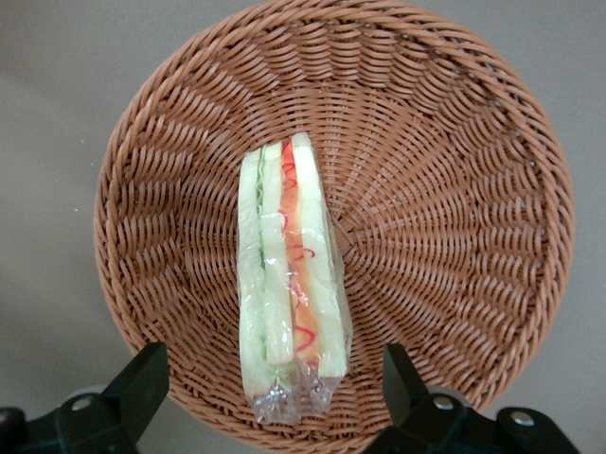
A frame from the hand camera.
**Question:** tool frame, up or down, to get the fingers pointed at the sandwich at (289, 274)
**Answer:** up

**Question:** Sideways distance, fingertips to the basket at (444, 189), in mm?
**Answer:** right by 110 mm

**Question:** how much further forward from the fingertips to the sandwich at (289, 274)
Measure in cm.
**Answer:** 2.4 cm

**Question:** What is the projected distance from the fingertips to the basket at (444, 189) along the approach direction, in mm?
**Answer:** 105 mm

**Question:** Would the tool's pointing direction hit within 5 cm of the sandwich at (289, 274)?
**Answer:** yep

